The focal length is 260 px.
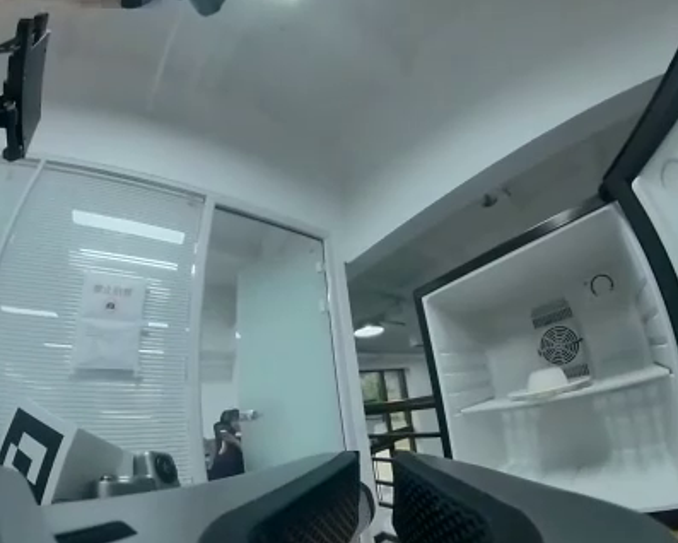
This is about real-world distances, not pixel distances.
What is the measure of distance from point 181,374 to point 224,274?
67.0 centimetres

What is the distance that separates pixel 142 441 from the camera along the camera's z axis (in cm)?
86.9

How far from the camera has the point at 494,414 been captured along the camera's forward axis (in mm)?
463

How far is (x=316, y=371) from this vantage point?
1643 millimetres

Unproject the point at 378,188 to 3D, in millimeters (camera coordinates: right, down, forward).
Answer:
(318, -701, 2169)

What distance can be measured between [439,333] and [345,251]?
1821mm

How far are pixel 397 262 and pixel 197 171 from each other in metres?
2.503

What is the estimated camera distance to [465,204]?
1629 mm

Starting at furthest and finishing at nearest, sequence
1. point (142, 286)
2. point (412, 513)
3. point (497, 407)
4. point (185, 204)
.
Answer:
point (185, 204) > point (142, 286) > point (497, 407) > point (412, 513)

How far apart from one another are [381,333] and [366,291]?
70.5 centimetres

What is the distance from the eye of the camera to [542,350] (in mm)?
433

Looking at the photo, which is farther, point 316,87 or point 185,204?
point 316,87

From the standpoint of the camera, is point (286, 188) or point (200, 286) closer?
point (200, 286)

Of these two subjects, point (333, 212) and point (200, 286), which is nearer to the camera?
point (200, 286)

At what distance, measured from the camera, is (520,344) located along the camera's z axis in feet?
1.594

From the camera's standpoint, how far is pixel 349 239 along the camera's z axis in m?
2.298

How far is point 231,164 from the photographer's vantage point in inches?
76.42

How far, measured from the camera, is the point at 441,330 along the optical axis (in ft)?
1.584

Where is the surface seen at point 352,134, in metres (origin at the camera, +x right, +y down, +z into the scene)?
(0.121, -1.460, 2.684)

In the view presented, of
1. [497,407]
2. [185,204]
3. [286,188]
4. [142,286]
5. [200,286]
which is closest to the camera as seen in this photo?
[497,407]

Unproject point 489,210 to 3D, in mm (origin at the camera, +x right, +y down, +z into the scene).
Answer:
(1770, -791, 2846)

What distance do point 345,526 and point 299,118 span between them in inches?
116.70

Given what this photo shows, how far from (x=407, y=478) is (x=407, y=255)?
3384 mm
